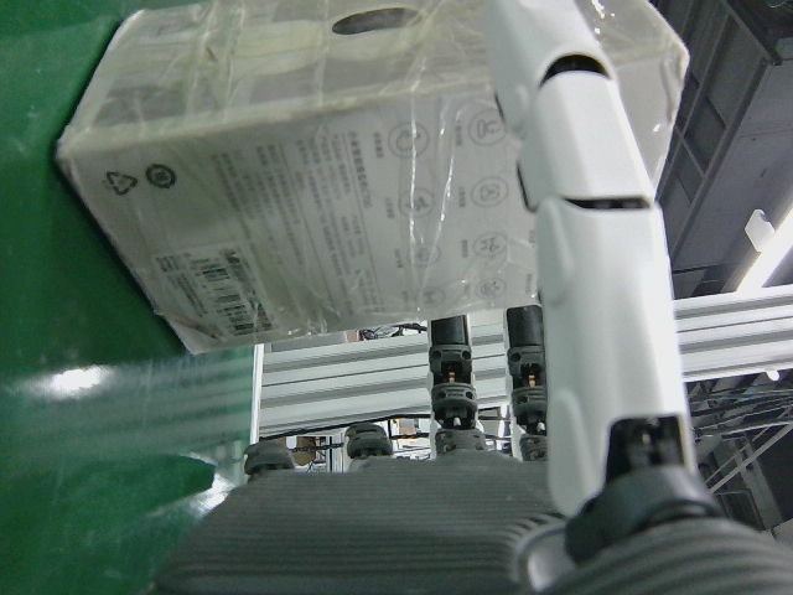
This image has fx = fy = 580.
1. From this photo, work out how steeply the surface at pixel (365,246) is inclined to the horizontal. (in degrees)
89
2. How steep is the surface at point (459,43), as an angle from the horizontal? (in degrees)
84
